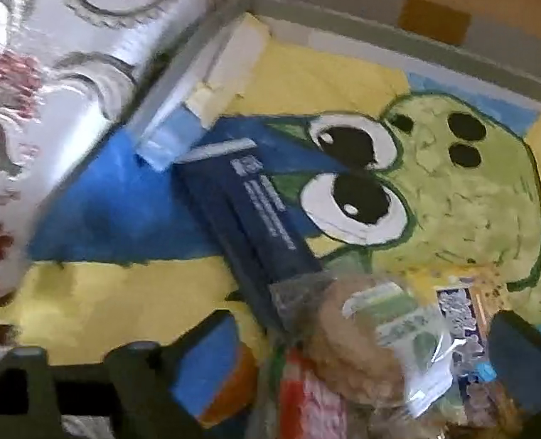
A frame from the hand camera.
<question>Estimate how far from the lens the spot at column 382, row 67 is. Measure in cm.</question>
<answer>roughly 32.2 centimeters</answer>
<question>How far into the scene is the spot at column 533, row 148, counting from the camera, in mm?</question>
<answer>roughly 298 millimeters</answer>
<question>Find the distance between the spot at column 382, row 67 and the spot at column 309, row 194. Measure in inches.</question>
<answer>roughly 4.4 inches</answer>
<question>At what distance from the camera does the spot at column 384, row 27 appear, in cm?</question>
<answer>roughly 31.1 centimeters</answer>
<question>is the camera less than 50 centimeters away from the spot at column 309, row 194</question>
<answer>yes</answer>
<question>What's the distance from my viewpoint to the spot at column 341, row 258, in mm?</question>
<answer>roughly 250 millimeters</answer>
